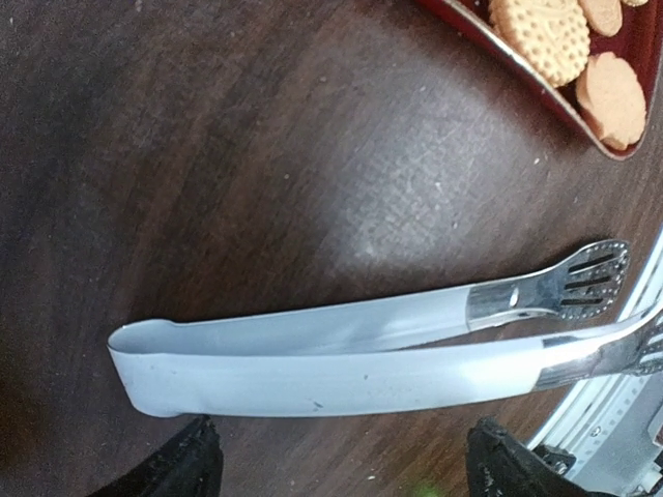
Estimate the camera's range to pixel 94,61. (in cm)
7.6 cm
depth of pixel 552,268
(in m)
0.139 m
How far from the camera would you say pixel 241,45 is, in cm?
8.7 cm
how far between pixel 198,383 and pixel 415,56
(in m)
0.120 m
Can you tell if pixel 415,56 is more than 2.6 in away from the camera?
Yes
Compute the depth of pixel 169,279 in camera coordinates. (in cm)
10.2 cm
